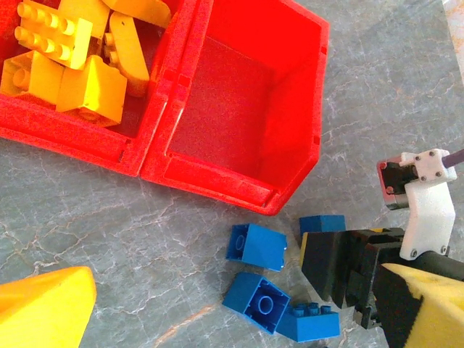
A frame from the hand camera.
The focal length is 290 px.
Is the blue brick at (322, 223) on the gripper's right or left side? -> Right.
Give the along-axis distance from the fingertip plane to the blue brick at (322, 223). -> 15.6 centimeters.
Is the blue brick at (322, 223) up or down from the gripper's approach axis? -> Down.
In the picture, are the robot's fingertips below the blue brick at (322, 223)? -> Yes.
